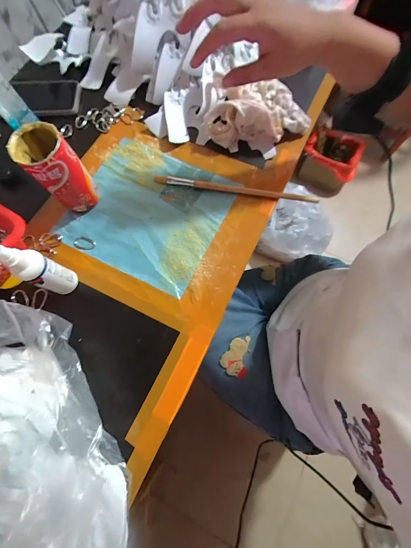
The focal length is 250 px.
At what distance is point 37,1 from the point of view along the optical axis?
1.854 feet

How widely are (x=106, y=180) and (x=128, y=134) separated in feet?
0.335

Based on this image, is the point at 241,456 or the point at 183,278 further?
the point at 241,456

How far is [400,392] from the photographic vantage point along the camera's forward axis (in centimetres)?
18.6

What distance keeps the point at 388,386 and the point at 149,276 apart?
0.305 meters

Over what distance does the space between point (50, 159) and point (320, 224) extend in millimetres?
989

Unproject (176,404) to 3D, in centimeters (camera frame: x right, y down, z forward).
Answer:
(-4.0, 17.7, 33.4)

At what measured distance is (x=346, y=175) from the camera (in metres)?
1.167

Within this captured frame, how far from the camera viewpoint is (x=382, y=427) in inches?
7.25

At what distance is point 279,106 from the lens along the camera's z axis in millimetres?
404

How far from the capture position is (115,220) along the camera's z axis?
0.405 metres

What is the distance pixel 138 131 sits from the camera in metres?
0.453

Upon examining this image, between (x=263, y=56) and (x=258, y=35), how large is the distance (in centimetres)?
2.4

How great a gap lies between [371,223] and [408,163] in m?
0.435

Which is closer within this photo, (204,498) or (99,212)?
(99,212)

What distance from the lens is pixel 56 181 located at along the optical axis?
1.096ft

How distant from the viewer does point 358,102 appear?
32.7 cm

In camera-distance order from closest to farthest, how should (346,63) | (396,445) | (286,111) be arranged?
(396,445), (346,63), (286,111)

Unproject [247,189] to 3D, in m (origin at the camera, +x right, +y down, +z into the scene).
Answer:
(0.069, -0.138, 0.405)

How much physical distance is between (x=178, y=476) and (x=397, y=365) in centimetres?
99.3

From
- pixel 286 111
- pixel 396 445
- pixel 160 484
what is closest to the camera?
pixel 396 445

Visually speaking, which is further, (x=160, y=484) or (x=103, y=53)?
(x=160, y=484)

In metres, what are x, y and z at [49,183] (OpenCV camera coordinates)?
(-0.209, -0.121, 0.331)
